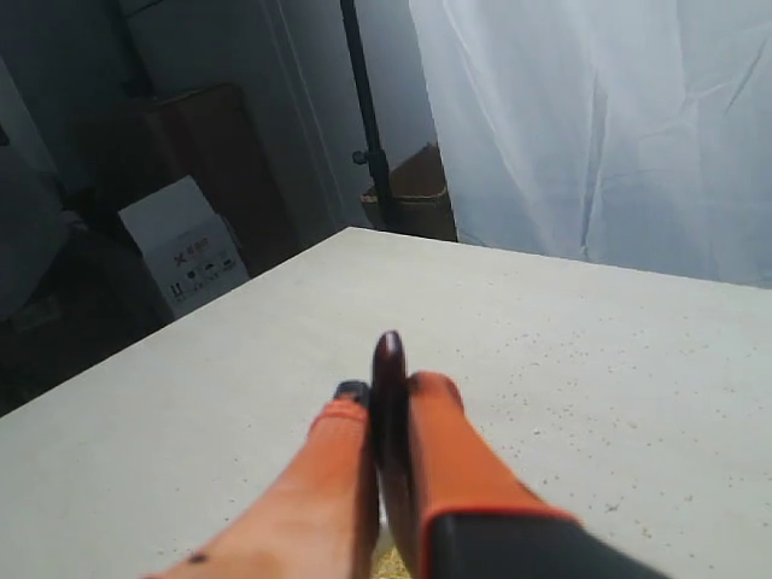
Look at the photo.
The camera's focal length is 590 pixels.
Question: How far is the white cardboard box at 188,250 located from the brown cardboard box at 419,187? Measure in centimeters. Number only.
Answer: 68.4

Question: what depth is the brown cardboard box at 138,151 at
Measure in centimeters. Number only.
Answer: 155.8

